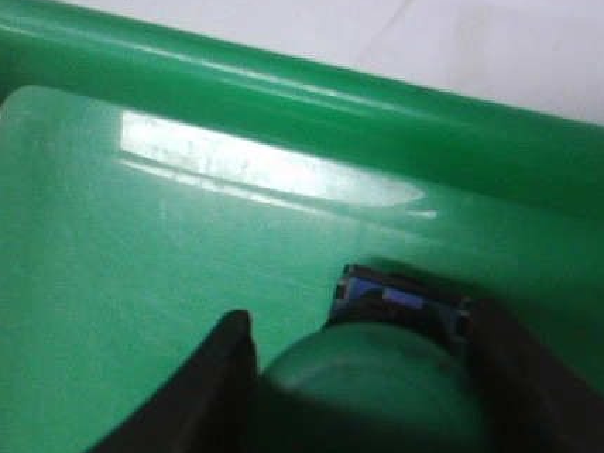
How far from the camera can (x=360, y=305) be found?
4.79 inches

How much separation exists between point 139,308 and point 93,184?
0.117ft

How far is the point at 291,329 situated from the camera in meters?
0.186

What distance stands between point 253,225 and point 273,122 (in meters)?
0.030

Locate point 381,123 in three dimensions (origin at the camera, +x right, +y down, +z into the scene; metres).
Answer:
(0.018, -0.023, 0.152)

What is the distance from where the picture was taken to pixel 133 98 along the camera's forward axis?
0.182 metres

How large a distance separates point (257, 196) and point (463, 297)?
0.059 m

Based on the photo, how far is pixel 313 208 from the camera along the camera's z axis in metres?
0.181

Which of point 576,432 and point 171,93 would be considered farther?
point 171,93

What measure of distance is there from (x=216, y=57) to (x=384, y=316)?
0.244ft

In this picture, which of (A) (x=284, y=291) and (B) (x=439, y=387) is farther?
(A) (x=284, y=291)

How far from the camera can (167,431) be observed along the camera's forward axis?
0.269 ft

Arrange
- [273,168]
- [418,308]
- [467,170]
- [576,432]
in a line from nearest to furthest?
1. [576,432]
2. [418,308]
3. [467,170]
4. [273,168]

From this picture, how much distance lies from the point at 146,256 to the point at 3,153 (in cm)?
4.9

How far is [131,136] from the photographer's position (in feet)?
0.623

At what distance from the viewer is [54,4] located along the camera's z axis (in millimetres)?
166

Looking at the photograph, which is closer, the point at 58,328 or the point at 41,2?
the point at 41,2

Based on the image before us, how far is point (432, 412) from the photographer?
98 mm

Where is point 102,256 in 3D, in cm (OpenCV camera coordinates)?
(-5.4, 0.8, 19.5)

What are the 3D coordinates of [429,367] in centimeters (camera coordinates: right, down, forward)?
(1.8, 2.0, 10.1)

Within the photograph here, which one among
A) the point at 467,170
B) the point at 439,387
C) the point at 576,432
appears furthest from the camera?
the point at 467,170

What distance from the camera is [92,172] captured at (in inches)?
7.62

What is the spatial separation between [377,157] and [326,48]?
1.27 inches
